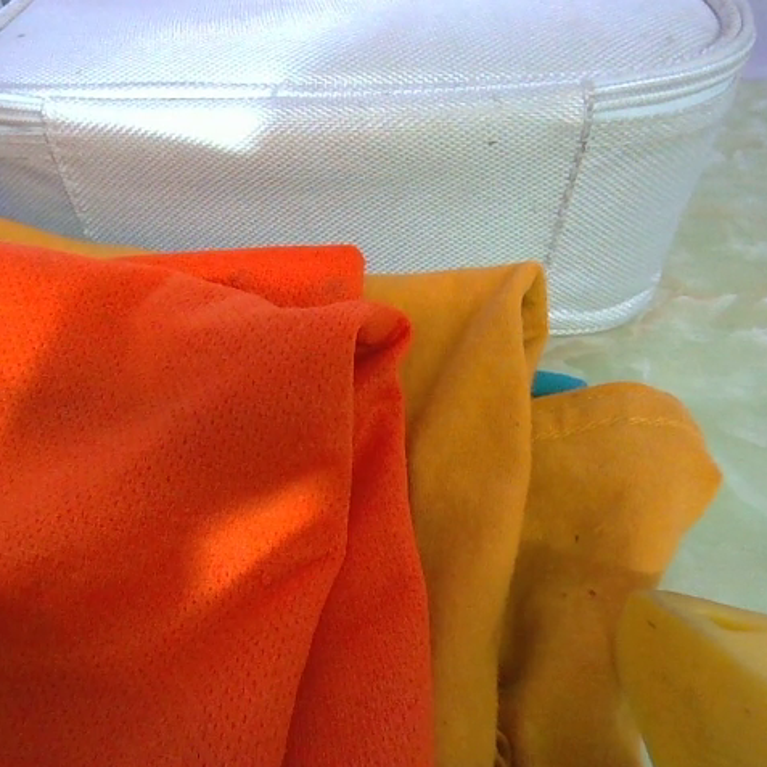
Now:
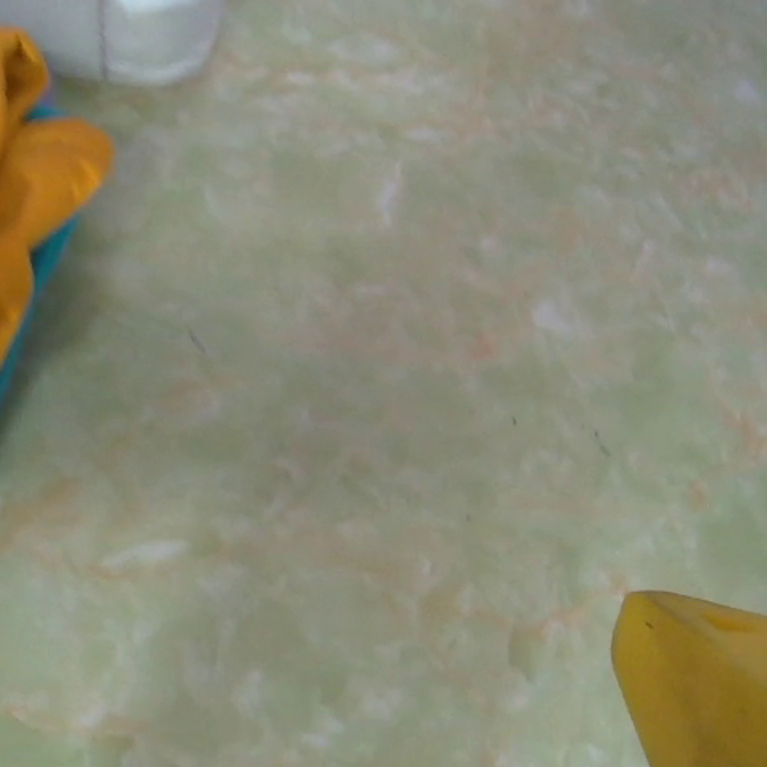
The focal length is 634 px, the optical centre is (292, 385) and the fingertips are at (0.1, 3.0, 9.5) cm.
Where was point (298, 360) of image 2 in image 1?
out of view
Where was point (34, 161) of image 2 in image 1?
[603, 457]
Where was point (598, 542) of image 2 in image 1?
out of view
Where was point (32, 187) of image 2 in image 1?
[615, 502]
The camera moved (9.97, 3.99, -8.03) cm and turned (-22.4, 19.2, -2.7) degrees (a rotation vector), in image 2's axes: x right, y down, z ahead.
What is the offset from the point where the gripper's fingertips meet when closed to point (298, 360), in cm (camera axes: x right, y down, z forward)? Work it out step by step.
Match in image 1: out of view, so can't triangulate
Depth by eye ≈ 27.3 cm
Right of the camera = (x - centre x) * depth / focal length = (298 - 292) * 27.3 / 634 = 0.3 cm
Down from the camera = (y - centre y) * depth / focal length = (360 - 385) * 27.3 / 634 = -1.1 cm
Offset = (right, down, depth) - fingertips = (0.3, -1.1, 27.3) - (0.1, 3.0, 9.5) = (0.2, -4.1, 17.8) cm
Would closing now pinch that exact spot? no
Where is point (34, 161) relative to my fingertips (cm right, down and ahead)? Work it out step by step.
Match in image 1: (603, 457)
Lens distortion: small
With the camera's turn undone = (603, 457) rotated by (22.4, -19.2, 2.7) degrees = (374, 216)
Disparity in x = 374 - 34 = 340 px
Pixels from centre = 374 - 292 = 82 px
Depth = (focal length * move right - pixels from centre * move ahead) / disparity = (634 * 9.97 - 82 * (-8.03)) / 340 = (6320.98 - (-658.46)) / 340 = 6979.44 / 340 = 20.5 cm
Right of the camera = (x - centre x) * depth / focal length = (34 - 292) * 20.5 / 634 = -8.3 cm
Down from the camera = (y - centre y) * depth / focal length = (161 - 385) * 20.5 / 634 = -7.2 cm
Offset = (right, down, depth) - fingertips = (-8.3, -7.2, 20.5) - (0.1, 3.0, 9.5) = (-8.4, -10.2, 11.0) cm
Would closing now pinch that exact spot? no
